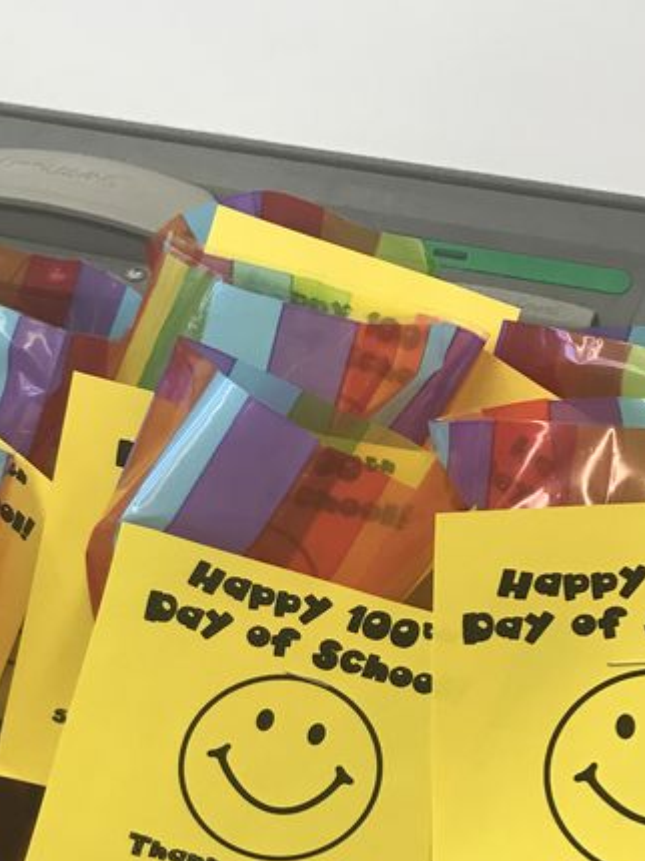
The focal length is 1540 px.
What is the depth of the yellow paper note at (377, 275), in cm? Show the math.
Opposite edges: (205, 232), (500, 330)
Actual span across the view ≈ 13.6 cm
Span in pixels = √((500 - 205)² + (330 - 232)²) = 311 px
Distance from the camera = focal length × actual span / span in pixels = 1540 × 13.6 / 311 = 67.3 cm
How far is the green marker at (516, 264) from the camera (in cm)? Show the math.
Opposite edges: (426, 255), (632, 286)
Actual span across the view ≈ 12.0 cm
Span in pixels = √((632 - 426)² + (286 - 255)²) = 208 px
Distance from the camera = focal length × actual span / span in pixels = 1540 × 12.0 / 208 = 88.8 cm
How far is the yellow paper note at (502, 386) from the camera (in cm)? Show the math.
Opposite edges: (450, 400), (556, 400)
Actual span across the view ≈ 4.3 cm
Span in pixels = 556 - 450 = 106 px
Distance from the camera = focal length × actual span / span in pixels = 1540 × 4.3 / 106 = 62.5 cm
